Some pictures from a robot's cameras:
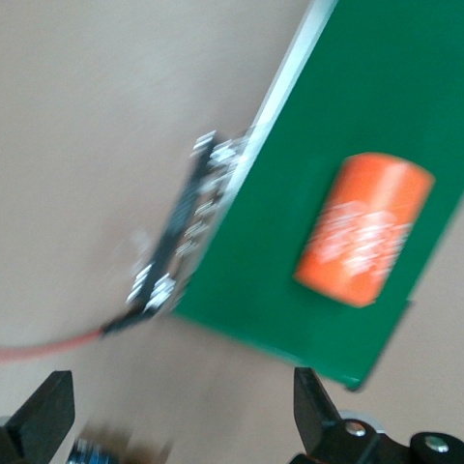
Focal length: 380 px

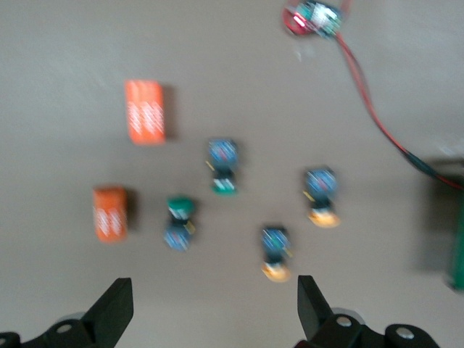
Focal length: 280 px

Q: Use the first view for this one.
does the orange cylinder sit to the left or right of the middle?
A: right
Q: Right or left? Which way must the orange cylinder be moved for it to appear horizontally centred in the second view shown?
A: right
